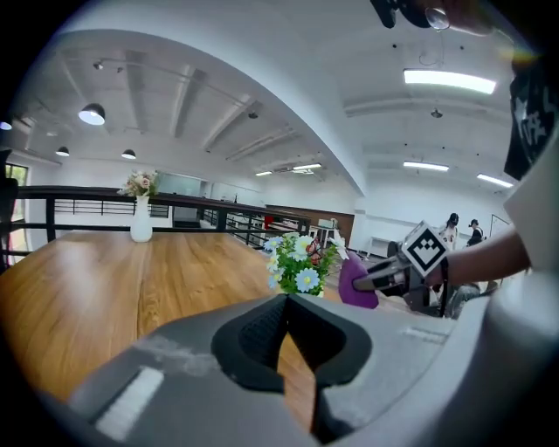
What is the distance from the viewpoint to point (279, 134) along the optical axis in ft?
11.612

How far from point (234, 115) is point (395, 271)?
429.5cm

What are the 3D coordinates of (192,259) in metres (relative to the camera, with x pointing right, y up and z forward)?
(-0.323, -0.120, 0.414)

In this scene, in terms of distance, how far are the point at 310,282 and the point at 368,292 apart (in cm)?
16.3

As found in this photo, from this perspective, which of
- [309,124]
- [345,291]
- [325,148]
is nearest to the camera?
[345,291]

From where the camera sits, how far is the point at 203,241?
63.8 centimetres

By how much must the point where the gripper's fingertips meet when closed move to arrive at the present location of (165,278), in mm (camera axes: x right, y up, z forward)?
(-316, -85, 157)

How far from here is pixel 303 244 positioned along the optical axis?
235 millimetres

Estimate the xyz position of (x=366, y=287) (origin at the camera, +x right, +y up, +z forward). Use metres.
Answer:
(0.174, -0.127, 0.232)

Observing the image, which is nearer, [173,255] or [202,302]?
[202,302]

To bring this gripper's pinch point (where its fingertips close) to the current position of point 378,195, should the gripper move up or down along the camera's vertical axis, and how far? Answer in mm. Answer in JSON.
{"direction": "up", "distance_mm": 1108}

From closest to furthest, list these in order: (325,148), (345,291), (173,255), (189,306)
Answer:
(189,306)
(345,291)
(173,255)
(325,148)

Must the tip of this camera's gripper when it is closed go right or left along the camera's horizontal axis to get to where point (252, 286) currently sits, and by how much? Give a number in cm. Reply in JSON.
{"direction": "left", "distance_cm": 9.0}

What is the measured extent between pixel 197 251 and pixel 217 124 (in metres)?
4.979

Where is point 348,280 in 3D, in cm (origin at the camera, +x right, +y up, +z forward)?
(15.3, -12.5, 27.1)

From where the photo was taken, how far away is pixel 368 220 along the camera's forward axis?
4179 mm

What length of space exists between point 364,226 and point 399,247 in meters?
4.845

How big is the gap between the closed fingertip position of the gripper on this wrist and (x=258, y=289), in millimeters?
266

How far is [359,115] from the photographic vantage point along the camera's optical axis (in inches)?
81.29

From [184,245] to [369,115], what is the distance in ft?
12.238

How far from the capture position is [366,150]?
320.4 centimetres

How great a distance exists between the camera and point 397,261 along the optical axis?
0.217m

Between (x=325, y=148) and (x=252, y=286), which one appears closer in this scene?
(x=252, y=286)

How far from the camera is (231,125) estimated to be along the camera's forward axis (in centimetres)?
340.0

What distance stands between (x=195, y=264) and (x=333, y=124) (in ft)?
9.054

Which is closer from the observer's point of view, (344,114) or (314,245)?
(314,245)

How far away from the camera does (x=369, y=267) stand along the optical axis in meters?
0.277
